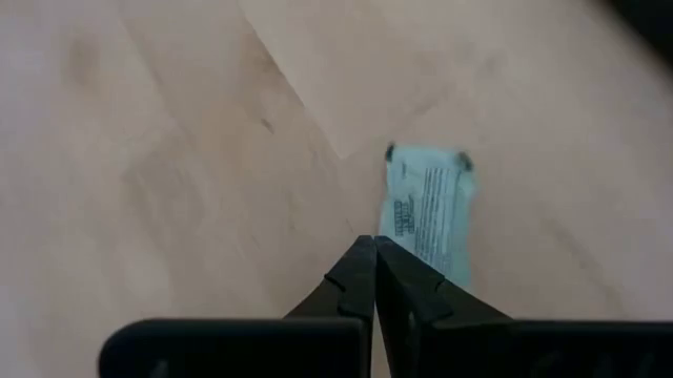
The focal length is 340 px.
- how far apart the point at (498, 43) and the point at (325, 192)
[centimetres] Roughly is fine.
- 9 cm.
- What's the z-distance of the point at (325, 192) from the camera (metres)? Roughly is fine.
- 0.13 m.
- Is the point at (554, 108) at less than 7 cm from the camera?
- No.
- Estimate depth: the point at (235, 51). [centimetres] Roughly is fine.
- 14 cm.
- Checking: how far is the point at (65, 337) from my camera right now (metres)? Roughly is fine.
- 0.13 m.
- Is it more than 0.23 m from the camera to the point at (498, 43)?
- No.
